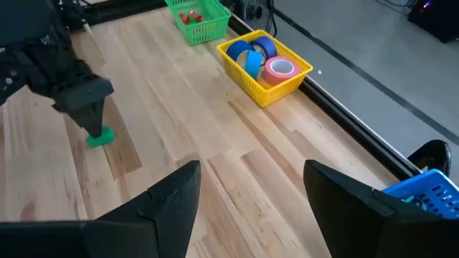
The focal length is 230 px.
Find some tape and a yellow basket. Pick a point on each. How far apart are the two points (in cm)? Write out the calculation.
Tape: pixel (281, 70), depth ≈ 43.1 cm
Yellow basket: pixel (265, 96), depth ≈ 38.9 cm
Difference across the image ≈ 6.4 cm
Depth difference = 43.1 - 38.9 = 4.2 cm
Straight-line distance = √(difference across the image² + depth difference²) = √(6.4² + 4.2²) = 7.7 cm
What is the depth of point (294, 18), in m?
2.323
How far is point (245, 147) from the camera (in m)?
0.376
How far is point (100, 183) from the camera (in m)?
0.334
